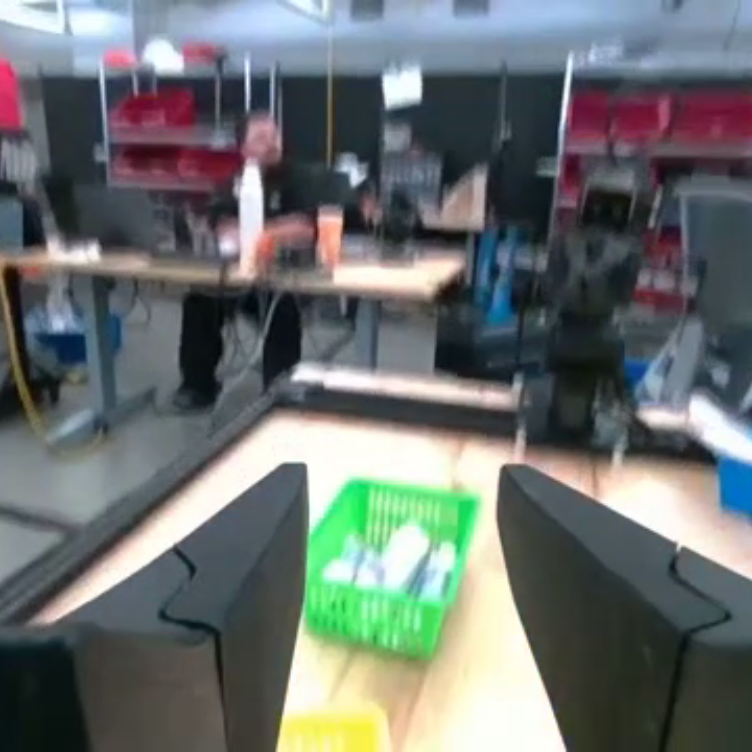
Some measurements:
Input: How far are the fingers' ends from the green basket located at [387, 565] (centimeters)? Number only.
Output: 41.3
